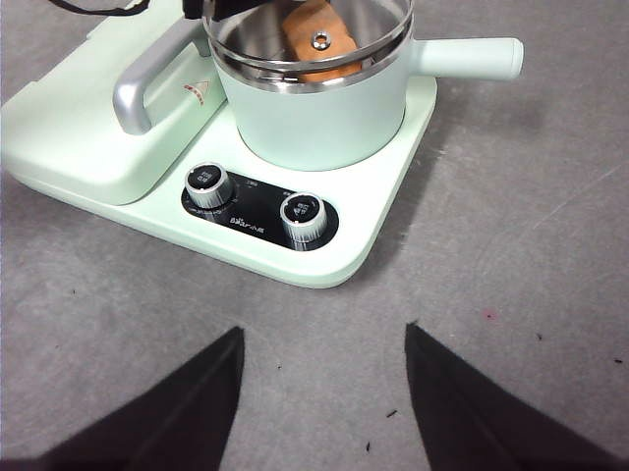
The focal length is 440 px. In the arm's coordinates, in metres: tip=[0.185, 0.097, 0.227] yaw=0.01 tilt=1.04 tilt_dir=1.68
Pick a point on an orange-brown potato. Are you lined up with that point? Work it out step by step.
Orange-brown potato: at (313, 33)
Spot straight below the gripper: below the picture
Gap right in the picture ≈ -0.018 m
Gap up in the picture ≈ 0.274 m
Picture right, in the arm's axes = (cos(yaw), sin(yaw)) = (cos(0.01), sin(0.01)) = (1.000, 0.010)
Picture up, in the arm's axes = (-sin(yaw), cos(yaw)) = (-0.010, 1.000)
Move = gap right × picture right + gap up × picture up = -0.018 × (1.000, 0.010) + 0.274 × (-0.010, 1.000) = (-0.021, 0.274) m
Target = tip + move = (0.185, 0.097) + (-0.021, 0.274) = (0.164, 0.371) m
Length of the move = √((-0.021)² + 0.274²) = 0.275 m
Lined up (within 0.02 m)? 0.275 ≥ 0.02, so no
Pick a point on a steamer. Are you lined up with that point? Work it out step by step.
Steamer: at (324, 112)
Spot straight below the gripper: below the picture
Gap right in the picture ≈ -0.013 m
Gap up in the picture ≈ 0.209 m
Picture right, in the arm's axes = (cos(yaw), sin(yaw)) = (cos(0.01), sin(0.01)) = (1.000, 0.010)
Picture up, in the arm's axes = (-sin(yaw), cos(yaw)) = (-0.010, 1.000)
Move = gap right × picture right + gap up × picture up = -0.013 × (1.000, 0.010) + 0.209 × (-0.010, 1.000) = (-0.015, 0.209) m
Target = tip + move = (0.185, 0.097) + (-0.015, 0.209) = (0.170, 0.306) m
Length of the move = √((-0.015)² + 0.209²) = 0.210 m
Lined up (within 0.02 m)? 0.210 ≥ 0.02, so no
